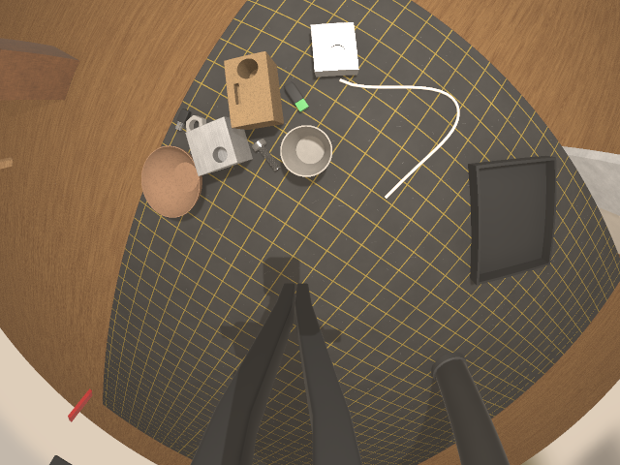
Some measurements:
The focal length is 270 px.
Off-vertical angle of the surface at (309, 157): 89 deg
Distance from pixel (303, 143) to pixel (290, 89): 9.0 centimeters
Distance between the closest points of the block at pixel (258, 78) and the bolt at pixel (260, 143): 1.9 centimeters
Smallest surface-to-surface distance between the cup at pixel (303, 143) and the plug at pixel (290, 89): 3.8 centimeters
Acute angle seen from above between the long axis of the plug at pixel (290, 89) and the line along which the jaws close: 59 deg
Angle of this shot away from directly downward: 19 deg
